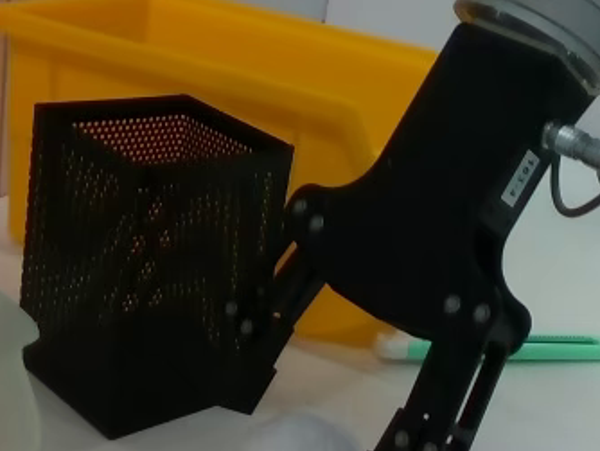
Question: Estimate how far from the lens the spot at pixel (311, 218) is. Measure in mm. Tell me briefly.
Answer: Looks like 333 mm.

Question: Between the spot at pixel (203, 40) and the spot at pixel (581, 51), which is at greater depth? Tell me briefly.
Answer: Farther: the spot at pixel (203, 40)

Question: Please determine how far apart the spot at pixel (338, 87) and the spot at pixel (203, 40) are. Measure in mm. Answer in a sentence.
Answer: My estimate is 83 mm.

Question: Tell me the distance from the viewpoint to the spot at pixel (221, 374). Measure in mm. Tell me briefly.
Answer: 441 mm.

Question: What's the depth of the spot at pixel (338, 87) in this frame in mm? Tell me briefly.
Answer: About 591 mm from the camera.

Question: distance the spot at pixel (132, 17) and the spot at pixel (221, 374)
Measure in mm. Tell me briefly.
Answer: About 248 mm, straight-line.

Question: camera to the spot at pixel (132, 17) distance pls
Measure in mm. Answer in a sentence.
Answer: Its depth is about 606 mm.

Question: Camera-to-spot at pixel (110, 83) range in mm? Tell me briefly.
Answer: About 500 mm.

